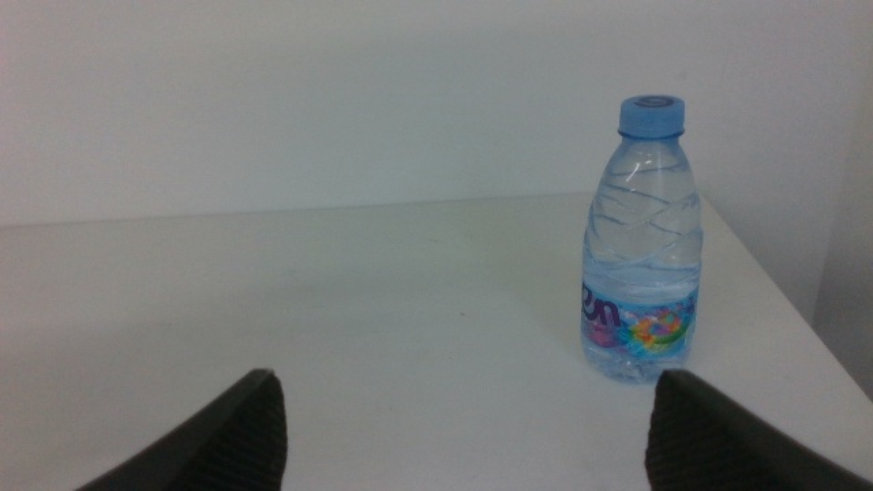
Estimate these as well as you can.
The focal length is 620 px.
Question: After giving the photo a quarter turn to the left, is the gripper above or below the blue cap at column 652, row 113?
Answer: Below

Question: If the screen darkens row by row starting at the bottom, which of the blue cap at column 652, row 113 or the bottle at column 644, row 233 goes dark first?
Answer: The bottle

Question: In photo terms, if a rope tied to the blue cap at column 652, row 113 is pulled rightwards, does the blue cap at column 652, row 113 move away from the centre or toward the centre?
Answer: Away from the centre

